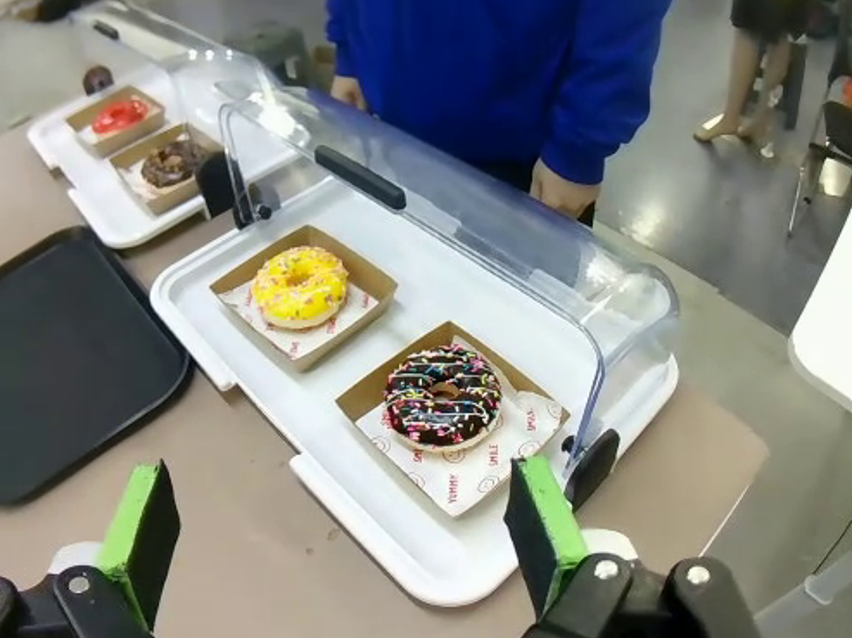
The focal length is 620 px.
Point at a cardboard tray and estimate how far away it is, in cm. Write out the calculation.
Location: (367, 274)
Edges: (250, 334), (357, 254)
Size in the image = √((357 - 250)² + (334 - 254)²) = 134 px
Real size ≈ 12.9 cm
Distance from the camera = focal length · real size / size in the image = 620 · 12.9 / 134 = 59.7 cm
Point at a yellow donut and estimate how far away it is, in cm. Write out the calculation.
Location: (301, 282)
Edges: (251, 287), (346, 287)
Size in the image = 346 - 251 = 95 px
Real size ≈ 9.3 cm
Distance from the camera = focal length · real size / size in the image = 620 · 9.3 / 95 = 60.7 cm
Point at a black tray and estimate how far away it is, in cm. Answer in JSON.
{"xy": [56, 360], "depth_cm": 59.2}
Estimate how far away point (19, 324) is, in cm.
63.6
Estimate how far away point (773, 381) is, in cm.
139.8
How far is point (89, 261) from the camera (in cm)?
70.0
